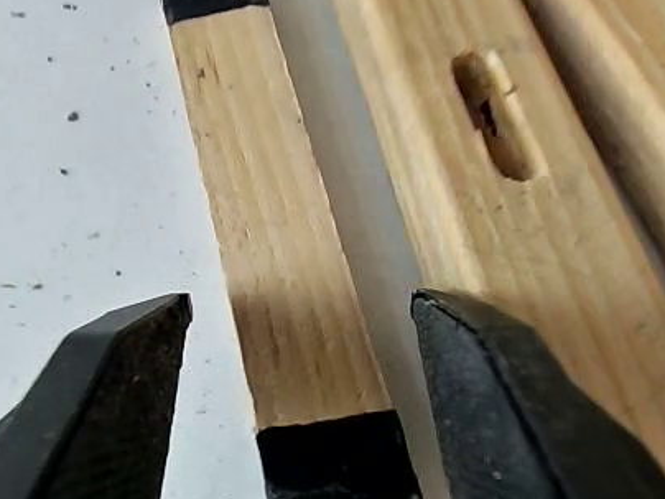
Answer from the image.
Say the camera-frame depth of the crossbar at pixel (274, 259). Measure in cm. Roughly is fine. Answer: About 11 cm from the camera.
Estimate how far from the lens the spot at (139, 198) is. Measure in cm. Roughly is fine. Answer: That's 12 cm.
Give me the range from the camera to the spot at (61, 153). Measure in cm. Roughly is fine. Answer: It's 13 cm away.
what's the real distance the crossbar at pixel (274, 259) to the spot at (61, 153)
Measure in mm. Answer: Just about 68 mm.
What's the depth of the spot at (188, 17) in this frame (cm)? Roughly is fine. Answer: Looks like 13 cm.
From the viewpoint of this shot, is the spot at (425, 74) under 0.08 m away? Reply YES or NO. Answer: NO.
